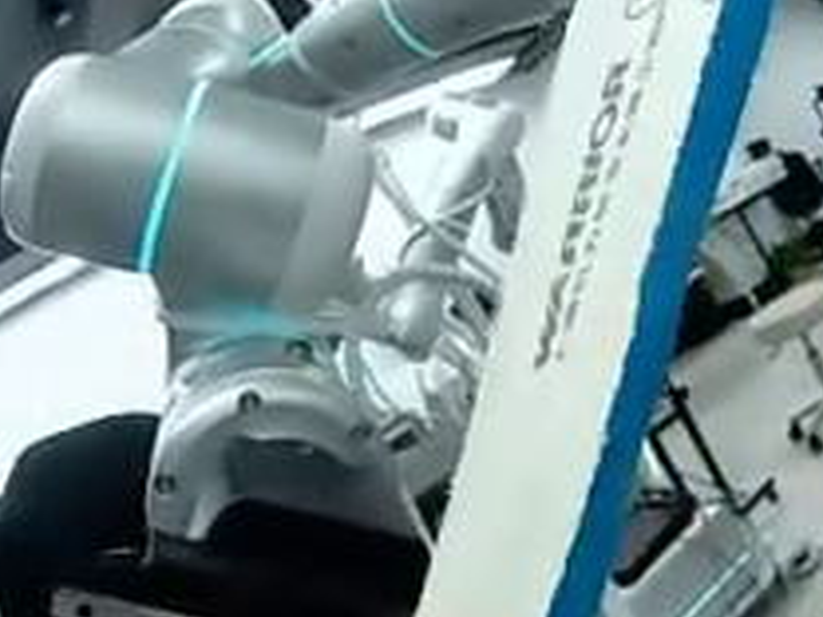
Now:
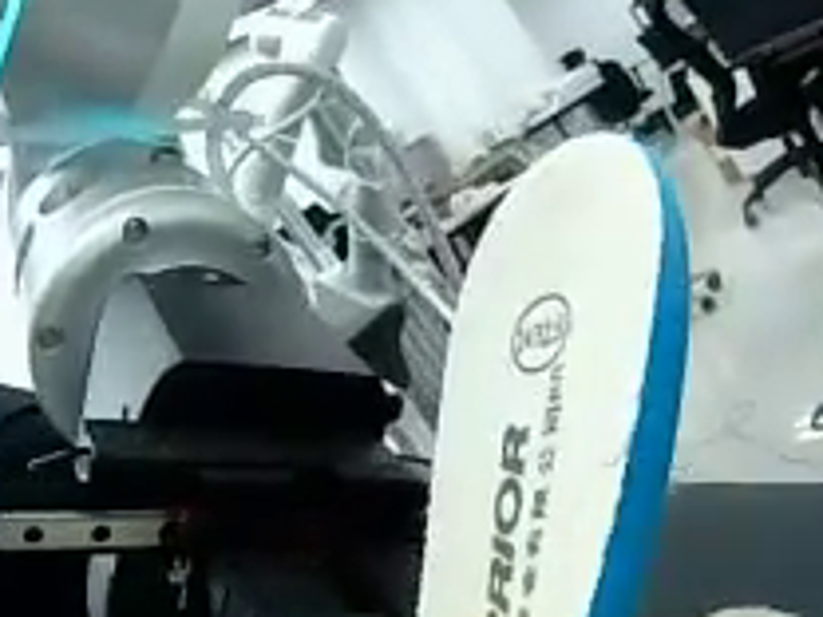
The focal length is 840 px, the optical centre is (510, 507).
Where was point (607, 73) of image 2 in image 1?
[791, 164]
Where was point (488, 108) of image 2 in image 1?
hidden
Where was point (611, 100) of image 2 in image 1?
[794, 194]
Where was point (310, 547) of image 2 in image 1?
moved
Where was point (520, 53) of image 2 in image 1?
hidden
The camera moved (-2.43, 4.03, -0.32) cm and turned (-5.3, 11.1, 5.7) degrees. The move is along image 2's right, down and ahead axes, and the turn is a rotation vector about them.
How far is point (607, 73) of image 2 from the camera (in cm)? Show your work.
Same point in image 1: (791, 164)
Lens distortion: too large to triangulate
Estimated depth ≈ 533.7 cm
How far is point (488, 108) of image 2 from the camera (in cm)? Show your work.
Same point in image 1: hidden, so can't triangulate
Estimated depth ≈ 518.7 cm
